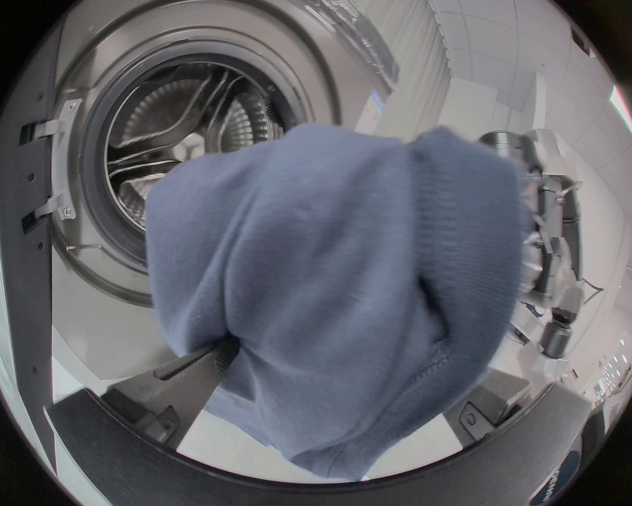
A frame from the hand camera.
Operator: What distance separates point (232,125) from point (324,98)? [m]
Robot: 0.299 metres
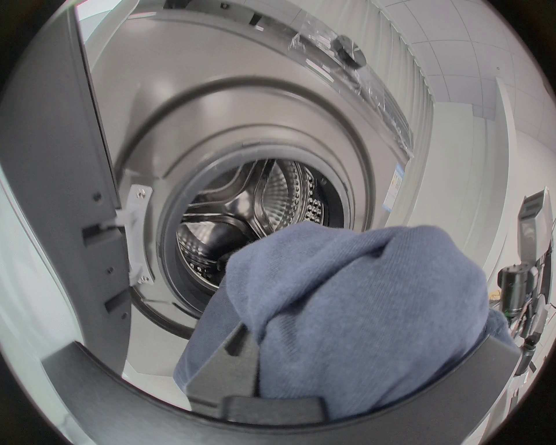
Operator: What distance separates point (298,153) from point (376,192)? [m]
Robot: 0.202 metres
